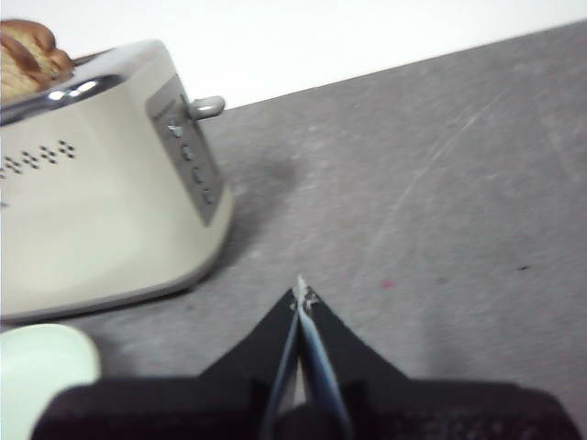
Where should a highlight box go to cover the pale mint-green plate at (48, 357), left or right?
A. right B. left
B
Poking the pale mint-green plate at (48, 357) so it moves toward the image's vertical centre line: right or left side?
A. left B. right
A
